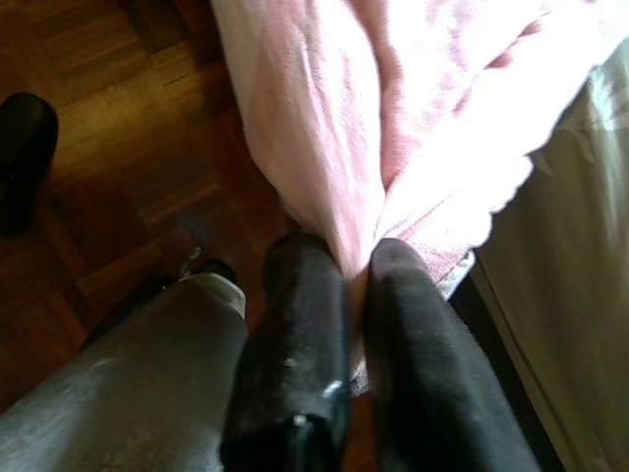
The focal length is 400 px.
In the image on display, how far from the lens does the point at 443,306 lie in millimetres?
66

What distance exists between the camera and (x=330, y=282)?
0.225 feet

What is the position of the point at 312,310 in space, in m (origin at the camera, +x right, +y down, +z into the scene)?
(0.000, 0.012, 0.061)

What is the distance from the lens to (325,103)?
0.077 metres

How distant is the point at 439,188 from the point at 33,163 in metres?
0.664

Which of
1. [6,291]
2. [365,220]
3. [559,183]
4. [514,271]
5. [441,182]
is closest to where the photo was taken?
[365,220]

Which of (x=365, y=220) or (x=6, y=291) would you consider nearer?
(x=365, y=220)

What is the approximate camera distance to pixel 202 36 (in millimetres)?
633

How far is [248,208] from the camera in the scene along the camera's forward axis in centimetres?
67.0

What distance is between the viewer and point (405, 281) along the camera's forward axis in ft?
0.230

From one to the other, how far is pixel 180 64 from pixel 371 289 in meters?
0.662

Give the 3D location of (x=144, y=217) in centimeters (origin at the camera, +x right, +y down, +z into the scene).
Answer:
(-27.0, -2.6, 63.6)

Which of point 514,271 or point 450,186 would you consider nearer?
point 450,186

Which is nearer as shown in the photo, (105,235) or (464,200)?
(464,200)

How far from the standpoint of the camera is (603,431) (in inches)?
16.44

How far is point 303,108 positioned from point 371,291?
0.124 ft

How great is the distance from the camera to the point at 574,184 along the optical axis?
1.039ft

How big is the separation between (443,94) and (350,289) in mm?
62

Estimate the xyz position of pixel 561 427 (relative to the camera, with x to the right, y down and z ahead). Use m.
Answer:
(0.310, 0.238, 0.479)

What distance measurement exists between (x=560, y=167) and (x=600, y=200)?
0.042 m

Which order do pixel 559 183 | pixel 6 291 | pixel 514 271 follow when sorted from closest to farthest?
pixel 559 183, pixel 514 271, pixel 6 291

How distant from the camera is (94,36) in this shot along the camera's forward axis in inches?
23.64

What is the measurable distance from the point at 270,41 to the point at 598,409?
0.503 m
